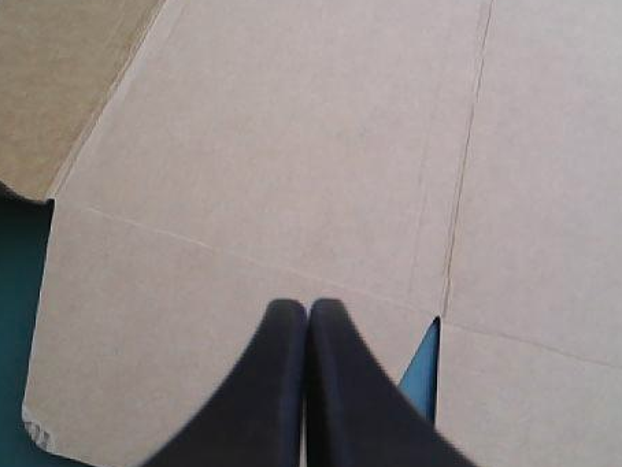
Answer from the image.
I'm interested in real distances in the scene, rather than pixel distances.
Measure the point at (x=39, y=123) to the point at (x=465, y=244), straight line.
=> 21.9 cm
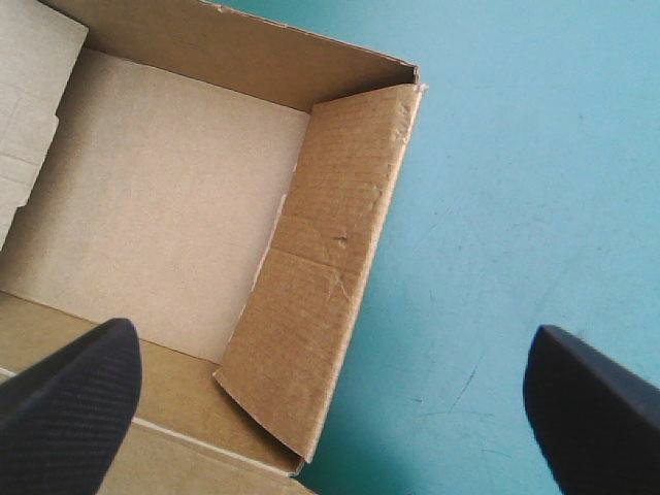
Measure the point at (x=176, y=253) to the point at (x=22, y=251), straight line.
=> 9.9 cm
